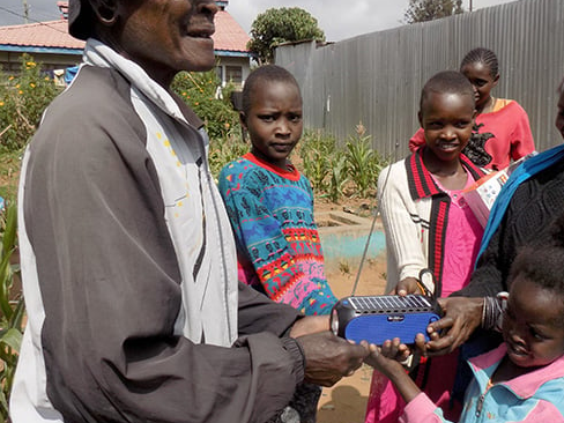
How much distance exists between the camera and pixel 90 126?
3.11ft

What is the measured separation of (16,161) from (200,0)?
11.9 metres

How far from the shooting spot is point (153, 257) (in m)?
0.98

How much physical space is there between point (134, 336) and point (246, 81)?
1.63 meters

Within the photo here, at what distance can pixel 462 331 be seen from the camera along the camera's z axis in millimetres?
1624

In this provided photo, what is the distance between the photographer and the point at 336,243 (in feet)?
19.5

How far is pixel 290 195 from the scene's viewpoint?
6.79ft

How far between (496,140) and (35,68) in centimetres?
1276

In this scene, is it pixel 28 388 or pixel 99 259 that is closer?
pixel 99 259

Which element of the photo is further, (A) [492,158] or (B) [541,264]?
(A) [492,158]

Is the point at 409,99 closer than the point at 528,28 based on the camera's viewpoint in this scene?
No

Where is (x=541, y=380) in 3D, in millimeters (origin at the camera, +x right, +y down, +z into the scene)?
(691, 451, 1395)

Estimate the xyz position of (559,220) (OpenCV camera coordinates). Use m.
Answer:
(0.75, 0.02, 1.41)

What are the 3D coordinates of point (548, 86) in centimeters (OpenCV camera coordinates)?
(320, -151, 629)

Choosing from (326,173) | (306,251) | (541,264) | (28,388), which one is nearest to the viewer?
(28,388)

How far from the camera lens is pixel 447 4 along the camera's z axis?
27.2m

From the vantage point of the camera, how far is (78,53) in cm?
2050

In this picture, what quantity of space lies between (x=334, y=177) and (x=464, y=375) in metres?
6.50

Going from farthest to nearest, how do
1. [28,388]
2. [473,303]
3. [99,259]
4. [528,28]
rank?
[528,28] → [473,303] → [28,388] → [99,259]

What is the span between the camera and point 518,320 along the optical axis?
1.42 meters

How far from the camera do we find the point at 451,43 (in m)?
8.23

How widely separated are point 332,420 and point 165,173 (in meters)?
2.82

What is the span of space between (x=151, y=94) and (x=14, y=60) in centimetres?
2140
